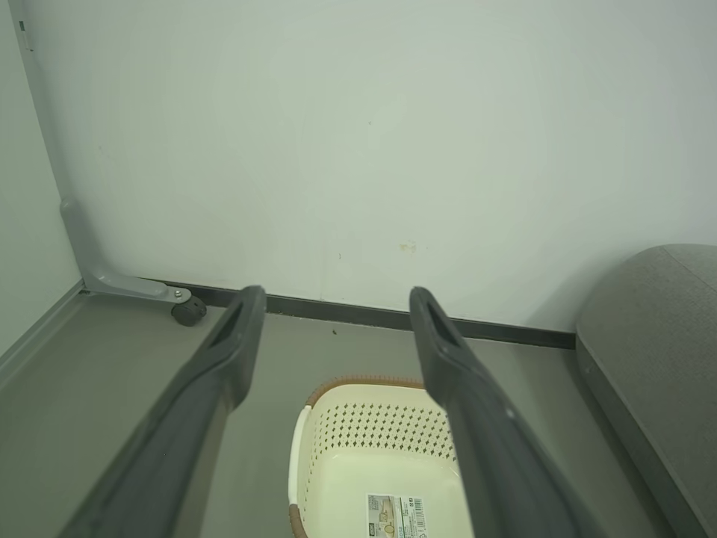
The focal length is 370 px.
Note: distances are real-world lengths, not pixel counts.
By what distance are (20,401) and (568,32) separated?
39.63 inches

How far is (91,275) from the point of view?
66.5 cm

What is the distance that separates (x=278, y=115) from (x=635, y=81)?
54.3 centimetres

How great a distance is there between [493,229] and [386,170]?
232 mm

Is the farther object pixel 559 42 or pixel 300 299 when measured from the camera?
pixel 300 299

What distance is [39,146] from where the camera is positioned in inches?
21.12

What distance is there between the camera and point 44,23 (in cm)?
49.2

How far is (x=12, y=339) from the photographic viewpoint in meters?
0.517

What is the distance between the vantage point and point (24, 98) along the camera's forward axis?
0.497 m

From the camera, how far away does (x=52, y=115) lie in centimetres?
55.7

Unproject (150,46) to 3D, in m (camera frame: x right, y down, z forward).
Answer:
(-0.310, -0.334, 0.520)

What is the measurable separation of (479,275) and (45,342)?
851mm

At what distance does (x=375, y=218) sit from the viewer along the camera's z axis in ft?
2.227

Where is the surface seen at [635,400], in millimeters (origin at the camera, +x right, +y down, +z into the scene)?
(446, 212, 584)

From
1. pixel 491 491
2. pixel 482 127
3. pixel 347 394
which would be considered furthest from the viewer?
pixel 482 127

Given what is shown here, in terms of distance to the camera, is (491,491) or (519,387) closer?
(491,491)

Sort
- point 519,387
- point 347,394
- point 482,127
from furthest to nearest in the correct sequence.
point 519,387 → point 482,127 → point 347,394

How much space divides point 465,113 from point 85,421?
0.772 m

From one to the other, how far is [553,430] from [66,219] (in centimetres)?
97.3

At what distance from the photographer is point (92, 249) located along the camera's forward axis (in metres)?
0.660

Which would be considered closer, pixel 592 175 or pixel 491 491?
pixel 491 491

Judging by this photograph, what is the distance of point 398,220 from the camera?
0.681 metres

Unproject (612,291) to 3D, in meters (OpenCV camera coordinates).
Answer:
(0.463, 0.042, 0.674)
